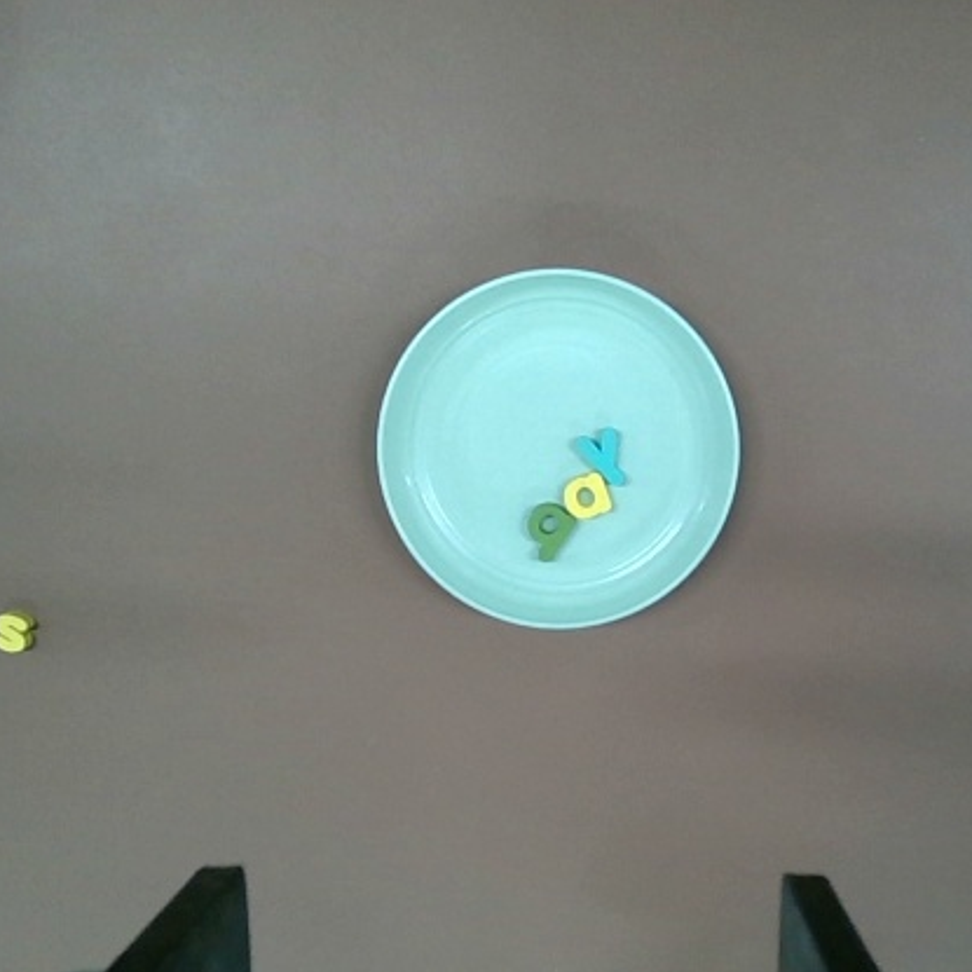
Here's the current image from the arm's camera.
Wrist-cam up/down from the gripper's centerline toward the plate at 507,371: Up.
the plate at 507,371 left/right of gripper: Left.
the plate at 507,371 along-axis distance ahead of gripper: 36.0 centimeters.
